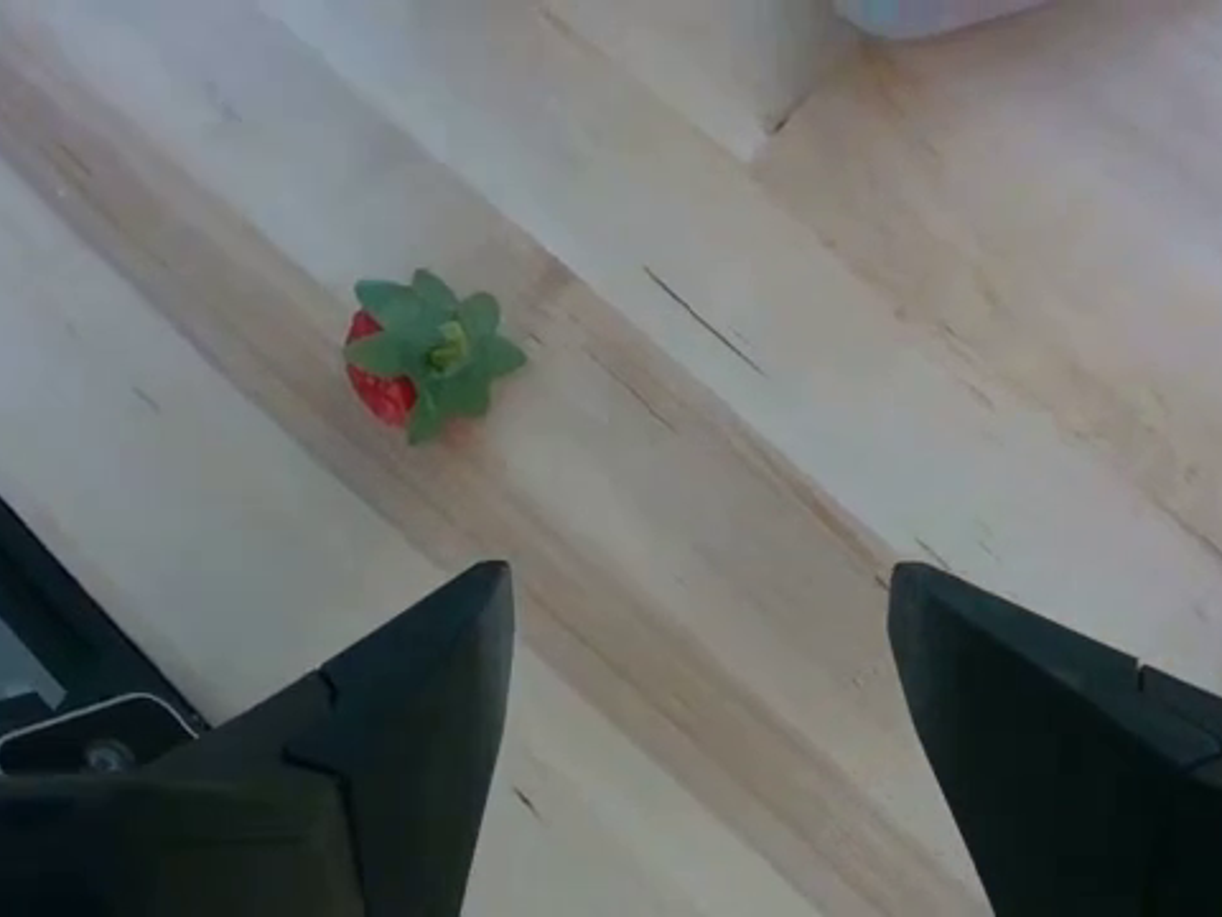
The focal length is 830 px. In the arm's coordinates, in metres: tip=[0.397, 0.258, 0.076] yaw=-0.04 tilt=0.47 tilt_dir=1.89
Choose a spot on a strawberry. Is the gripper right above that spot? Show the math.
Strawberry: at (423, 357)
Spot straight below the gripper: (757, 569)
Gap right in the picture ≈ -0.068 m
Gap up in the picture ≈ 0.044 m
Picture right, in the arm's axes = (cos(yaw), sin(yaw)) = (cos(-0.04), sin(-0.04)) = (0.999, -0.040)
Picture up, in the arm's axes = (-sin(yaw), cos(yaw)) = (0.040, 0.999)
Move = gap right · picture right + gap up · picture up = -0.068 · (0.999, -0.040) + 0.044 · (0.040, 0.999) = (-0.066, 0.047) m
Target = tip + move = (0.397, 0.258) + (-0.066, 0.047) = (0.331, 0.305) m
Length of the move = √((-0.066)² + 0.047²) = 0.081 m
Lined up (within 0.02 m)? 0.081 ≥ 0.02, so no
